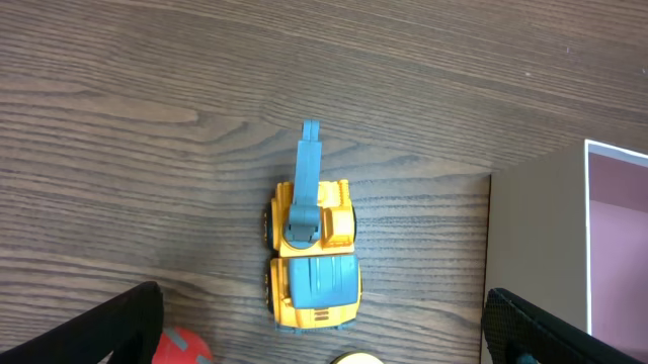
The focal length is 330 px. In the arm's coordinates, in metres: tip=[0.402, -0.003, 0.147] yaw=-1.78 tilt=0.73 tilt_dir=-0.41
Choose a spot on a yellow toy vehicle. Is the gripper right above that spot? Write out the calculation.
Yellow toy vehicle: pixel (314, 279)
Where the gripper would land: (294, 283)
Gap right in the image ≈ 0.011 m
Gap up in the image ≈ 0.002 m
Image right, in the arm's axes = (cos(yaw), sin(yaw)) = (cos(-1.78), sin(-1.78)) = (-0.208, -0.978)
Image up, in the arm's axes = (-sin(yaw), cos(yaw)) = (0.978, -0.208)
Move = gap right × image right + gap up × image up = 0.011 × (-0.208, -0.978) + 0.002 × (0.978, -0.208) = (0.000, -0.011) m
Goal = tip + move = (0.402, -0.003) + (0.000, -0.011) = (0.402, -0.014) m
Length of the move = √(0.000² + (-0.011)²) = 0.011 m
Lined up (within 0.02 m)? 0.011 < 0.02, so yes
